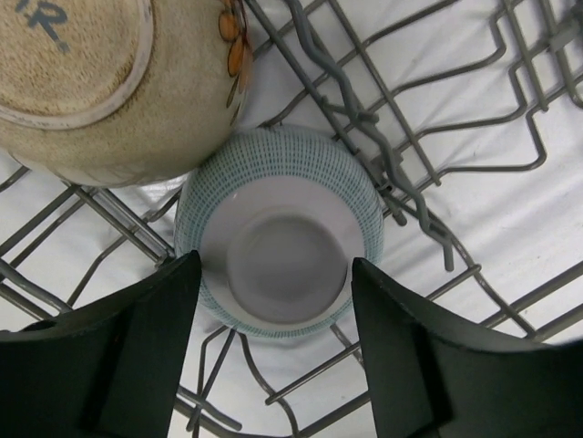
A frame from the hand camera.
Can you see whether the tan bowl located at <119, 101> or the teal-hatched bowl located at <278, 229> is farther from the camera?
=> the teal-hatched bowl
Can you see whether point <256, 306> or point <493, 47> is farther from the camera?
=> point <493, 47>
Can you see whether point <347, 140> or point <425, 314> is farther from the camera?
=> point <347, 140>
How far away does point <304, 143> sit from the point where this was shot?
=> 6.3 inches
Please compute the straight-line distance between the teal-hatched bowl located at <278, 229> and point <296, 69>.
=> 3.4 inches
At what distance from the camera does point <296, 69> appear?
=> 6.9 inches
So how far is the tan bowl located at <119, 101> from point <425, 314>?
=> 4.0 inches
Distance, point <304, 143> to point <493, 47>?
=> 4.7 inches
